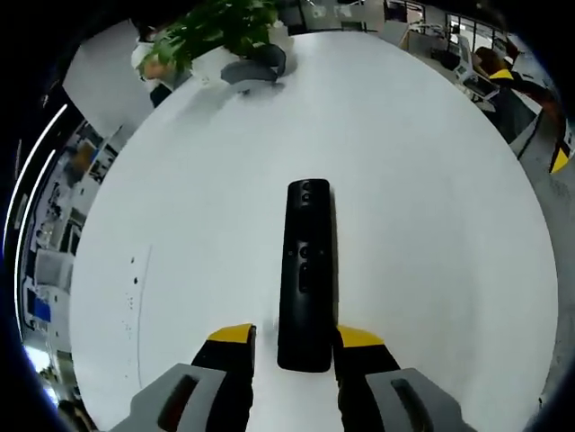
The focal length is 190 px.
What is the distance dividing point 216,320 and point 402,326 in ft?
0.49

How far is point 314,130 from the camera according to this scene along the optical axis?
211mm

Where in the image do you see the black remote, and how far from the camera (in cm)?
[305,270], 11.9 cm

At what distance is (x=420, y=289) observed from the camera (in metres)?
0.12

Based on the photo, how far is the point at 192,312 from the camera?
0.15 m

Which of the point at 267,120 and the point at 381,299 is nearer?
the point at 381,299

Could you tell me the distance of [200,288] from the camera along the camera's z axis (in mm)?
156

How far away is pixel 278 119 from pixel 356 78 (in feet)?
0.64

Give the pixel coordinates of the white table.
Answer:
(180, 224)

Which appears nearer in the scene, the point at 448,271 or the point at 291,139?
the point at 448,271

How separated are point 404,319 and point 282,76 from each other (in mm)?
467

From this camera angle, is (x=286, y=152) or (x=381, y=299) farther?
(x=286, y=152)

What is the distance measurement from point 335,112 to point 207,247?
232 millimetres

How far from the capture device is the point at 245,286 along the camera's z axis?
14.9 centimetres

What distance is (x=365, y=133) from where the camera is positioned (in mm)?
194

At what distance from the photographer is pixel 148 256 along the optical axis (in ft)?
0.61

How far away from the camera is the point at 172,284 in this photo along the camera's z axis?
164 mm

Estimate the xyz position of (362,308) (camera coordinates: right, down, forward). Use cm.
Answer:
(4.7, 5.7, 12.5)

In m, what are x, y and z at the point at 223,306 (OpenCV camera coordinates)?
(-0.064, 0.065, 0.145)
